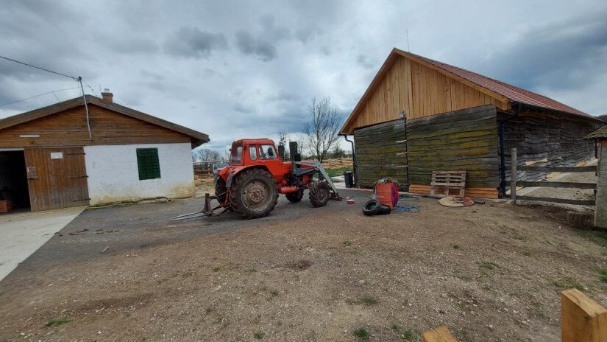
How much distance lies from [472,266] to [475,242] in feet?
3.40

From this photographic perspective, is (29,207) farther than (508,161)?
Yes

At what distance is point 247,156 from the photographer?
704 cm

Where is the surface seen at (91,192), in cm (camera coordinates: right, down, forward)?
(-827, 82, 1005)

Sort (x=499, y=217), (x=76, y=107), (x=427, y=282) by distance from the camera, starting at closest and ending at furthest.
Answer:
(x=427, y=282) < (x=499, y=217) < (x=76, y=107)

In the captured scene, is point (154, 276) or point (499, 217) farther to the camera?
point (499, 217)

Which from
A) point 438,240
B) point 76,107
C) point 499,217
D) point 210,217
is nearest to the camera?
point 438,240

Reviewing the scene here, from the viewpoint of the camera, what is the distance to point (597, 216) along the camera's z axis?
184 inches

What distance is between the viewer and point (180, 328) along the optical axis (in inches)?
93.9

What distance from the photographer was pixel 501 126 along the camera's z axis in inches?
297

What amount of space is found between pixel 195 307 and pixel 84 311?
119cm

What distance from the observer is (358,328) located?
7.55 feet

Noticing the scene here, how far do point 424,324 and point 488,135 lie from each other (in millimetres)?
7246

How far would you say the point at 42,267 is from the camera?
4.06 metres

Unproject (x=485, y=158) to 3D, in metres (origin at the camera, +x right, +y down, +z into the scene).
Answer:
(5.44, -0.38, 7.68)

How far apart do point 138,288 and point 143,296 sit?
26 centimetres

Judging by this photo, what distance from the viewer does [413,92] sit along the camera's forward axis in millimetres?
9500

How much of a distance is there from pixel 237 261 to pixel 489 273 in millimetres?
3374

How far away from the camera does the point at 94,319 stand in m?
2.59

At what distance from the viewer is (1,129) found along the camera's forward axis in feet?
28.4

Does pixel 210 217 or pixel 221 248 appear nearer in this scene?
pixel 221 248

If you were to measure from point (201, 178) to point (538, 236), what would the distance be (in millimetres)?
20914

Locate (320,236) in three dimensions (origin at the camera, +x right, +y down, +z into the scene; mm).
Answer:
(318, 1238, 4844)
